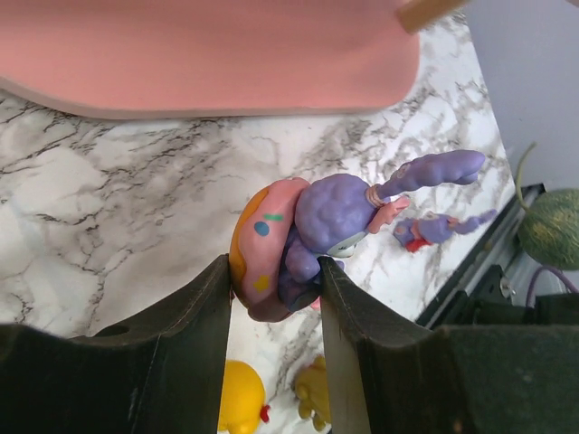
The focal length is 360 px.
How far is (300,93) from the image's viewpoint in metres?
0.262

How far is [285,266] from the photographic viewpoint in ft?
0.434

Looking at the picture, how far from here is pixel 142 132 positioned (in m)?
0.218

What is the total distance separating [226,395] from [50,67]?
18.5 centimetres

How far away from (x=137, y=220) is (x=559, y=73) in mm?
598

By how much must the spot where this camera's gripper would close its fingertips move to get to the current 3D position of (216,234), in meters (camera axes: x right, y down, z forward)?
(-0.045, -0.010, 0.094)

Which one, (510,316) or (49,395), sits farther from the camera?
(510,316)

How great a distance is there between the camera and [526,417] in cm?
2.9

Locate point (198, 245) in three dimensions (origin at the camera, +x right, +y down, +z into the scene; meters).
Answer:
(-0.062, 0.016, 0.234)

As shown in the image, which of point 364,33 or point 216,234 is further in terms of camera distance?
point 364,33

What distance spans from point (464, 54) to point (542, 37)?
11.4cm

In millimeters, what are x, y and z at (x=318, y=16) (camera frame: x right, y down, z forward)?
(21, -163, 280)

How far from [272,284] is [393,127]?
29.8 centimetres

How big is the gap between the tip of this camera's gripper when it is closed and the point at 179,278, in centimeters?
10.1

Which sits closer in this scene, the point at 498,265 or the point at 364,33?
the point at 364,33

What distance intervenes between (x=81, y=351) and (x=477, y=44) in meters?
0.661

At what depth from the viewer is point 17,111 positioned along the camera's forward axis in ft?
0.590

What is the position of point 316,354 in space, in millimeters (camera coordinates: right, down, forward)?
(20, 109, 288)

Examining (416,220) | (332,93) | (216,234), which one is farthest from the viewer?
(416,220)

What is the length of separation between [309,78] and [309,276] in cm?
19.3

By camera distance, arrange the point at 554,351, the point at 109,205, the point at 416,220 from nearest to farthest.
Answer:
1. the point at 554,351
2. the point at 109,205
3. the point at 416,220

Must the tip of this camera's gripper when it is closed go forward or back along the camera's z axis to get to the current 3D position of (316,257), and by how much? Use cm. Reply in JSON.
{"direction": "back", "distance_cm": 2.0}

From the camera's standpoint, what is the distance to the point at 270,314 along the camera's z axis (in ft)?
0.457

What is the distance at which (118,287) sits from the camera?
0.202m

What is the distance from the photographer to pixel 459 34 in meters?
0.490

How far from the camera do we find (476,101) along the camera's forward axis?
1.658 feet

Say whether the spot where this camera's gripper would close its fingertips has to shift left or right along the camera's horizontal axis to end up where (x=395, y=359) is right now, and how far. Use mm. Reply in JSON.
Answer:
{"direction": "right", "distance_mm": 19}
